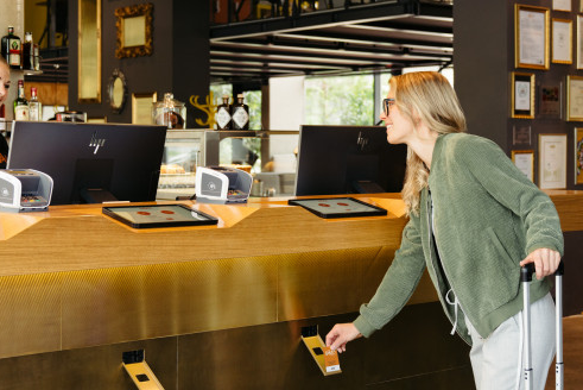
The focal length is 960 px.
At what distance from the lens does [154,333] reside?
2644 millimetres

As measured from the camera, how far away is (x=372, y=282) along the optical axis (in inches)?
122

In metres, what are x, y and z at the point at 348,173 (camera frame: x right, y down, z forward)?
(0.21, -0.08, 3.51)

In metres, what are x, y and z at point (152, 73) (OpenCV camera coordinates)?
(-1.49, -1.30, 10.34)

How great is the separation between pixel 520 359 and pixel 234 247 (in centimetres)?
82

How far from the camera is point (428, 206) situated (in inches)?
105

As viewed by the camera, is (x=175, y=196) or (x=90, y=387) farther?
(x=175, y=196)

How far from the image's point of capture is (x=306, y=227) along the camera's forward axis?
2821 mm

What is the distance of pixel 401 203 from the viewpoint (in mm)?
3180

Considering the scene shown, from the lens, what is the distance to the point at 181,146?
570 centimetres

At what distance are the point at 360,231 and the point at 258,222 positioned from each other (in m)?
0.38

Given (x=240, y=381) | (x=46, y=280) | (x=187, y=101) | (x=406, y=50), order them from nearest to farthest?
(x=46, y=280) < (x=240, y=381) < (x=187, y=101) < (x=406, y=50)

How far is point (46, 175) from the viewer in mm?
2644

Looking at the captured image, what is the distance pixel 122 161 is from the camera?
304 centimetres

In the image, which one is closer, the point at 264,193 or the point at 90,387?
the point at 90,387

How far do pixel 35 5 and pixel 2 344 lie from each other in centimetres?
1582

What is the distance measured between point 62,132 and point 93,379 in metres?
0.75

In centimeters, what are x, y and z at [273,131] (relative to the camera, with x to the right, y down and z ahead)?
(-11, -38, 582)

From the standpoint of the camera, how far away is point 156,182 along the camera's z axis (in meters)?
3.16

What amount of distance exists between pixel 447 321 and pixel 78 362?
1.38 meters

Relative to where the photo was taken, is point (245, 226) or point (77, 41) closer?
point (245, 226)

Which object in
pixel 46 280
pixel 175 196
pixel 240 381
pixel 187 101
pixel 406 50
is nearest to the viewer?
pixel 46 280

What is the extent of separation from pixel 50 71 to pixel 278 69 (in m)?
4.58
